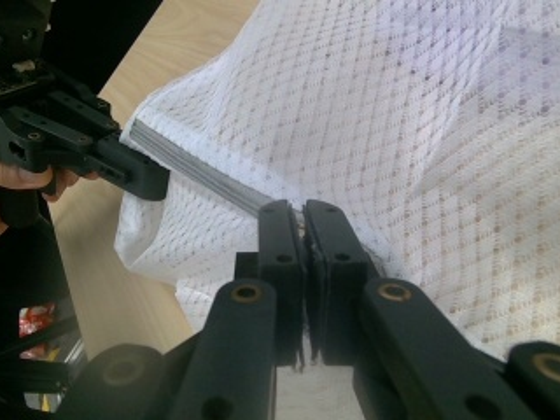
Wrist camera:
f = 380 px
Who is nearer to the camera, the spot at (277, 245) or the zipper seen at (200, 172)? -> the spot at (277, 245)
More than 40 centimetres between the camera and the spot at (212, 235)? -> no
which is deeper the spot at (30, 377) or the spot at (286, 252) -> the spot at (30, 377)
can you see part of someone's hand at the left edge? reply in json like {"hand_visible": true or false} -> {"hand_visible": true}
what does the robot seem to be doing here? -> working the zipper on a mesh bag
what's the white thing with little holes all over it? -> it's a white mesh bag, like the kind used for laundry.
